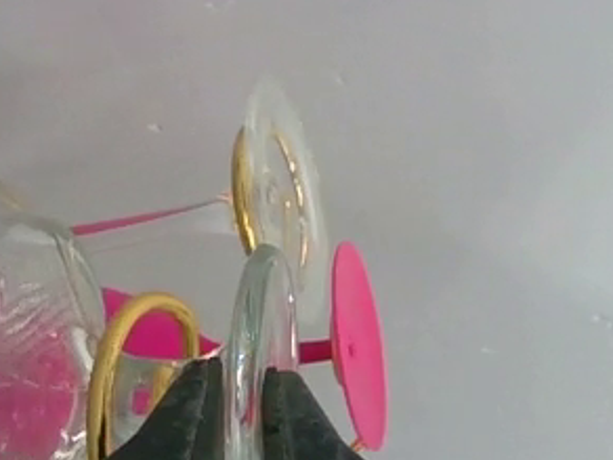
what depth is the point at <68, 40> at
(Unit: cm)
Roughly 43.2 centimetres from the viewpoint.
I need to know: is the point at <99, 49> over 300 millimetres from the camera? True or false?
true
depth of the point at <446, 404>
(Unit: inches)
The camera is 29.1 inches from the point at <446, 404>.
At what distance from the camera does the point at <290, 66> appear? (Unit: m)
Somewhere near 0.449 metres.
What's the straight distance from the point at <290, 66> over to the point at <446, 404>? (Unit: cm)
approx 38.6 centimetres
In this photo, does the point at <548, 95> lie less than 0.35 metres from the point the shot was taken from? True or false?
false
